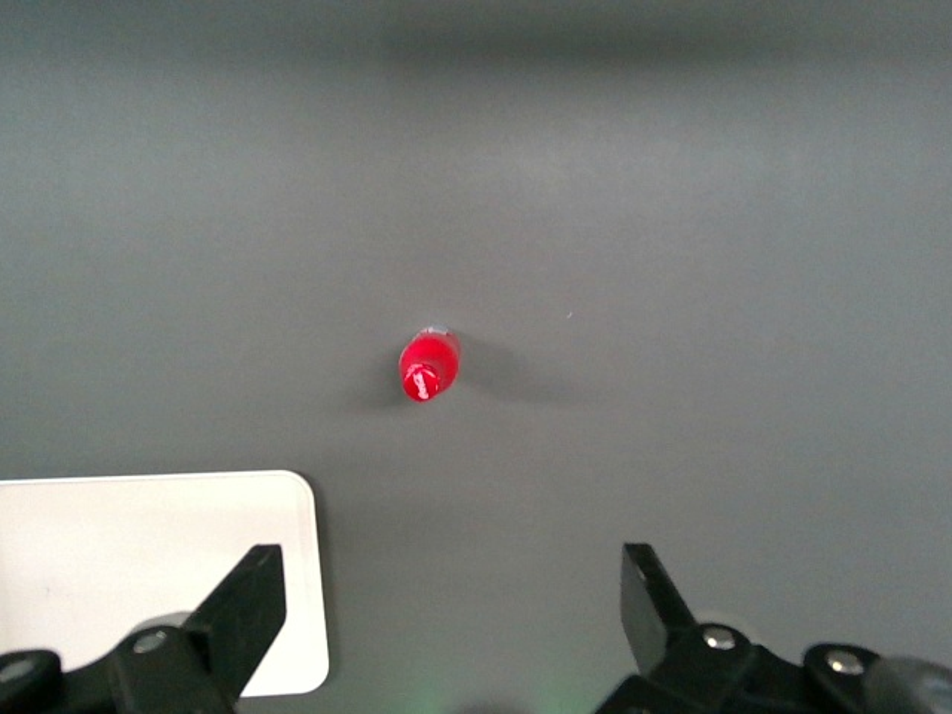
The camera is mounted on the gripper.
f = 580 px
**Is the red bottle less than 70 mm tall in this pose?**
No

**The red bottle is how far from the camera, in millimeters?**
476

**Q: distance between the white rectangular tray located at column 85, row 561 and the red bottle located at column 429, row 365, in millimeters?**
486

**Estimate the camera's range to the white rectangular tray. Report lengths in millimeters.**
636

